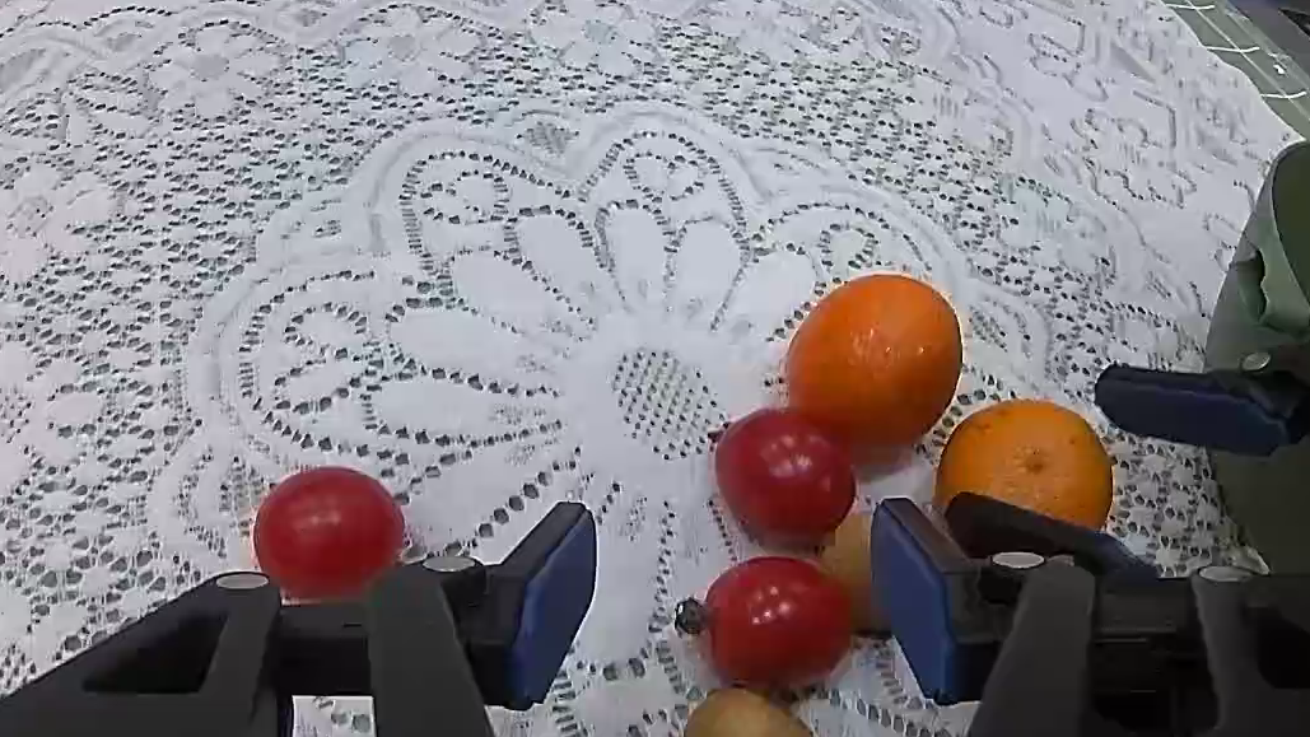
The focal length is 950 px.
Tell which is farther away: the brown fruit at (739, 736) or the orange at (872, 362). Answer in a sentence. Of the two, the brown fruit at (739, 736) and the orange at (872, 362), the farther is the orange.
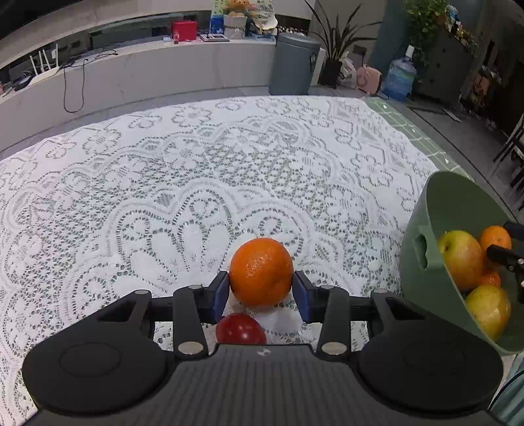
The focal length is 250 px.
Tell which is farther away: the green bowl at (452, 202) or the apple at (462, 255). Answer in a sentence. Of the two, the green bowl at (452, 202) and the apple at (462, 255), the farther is the green bowl.
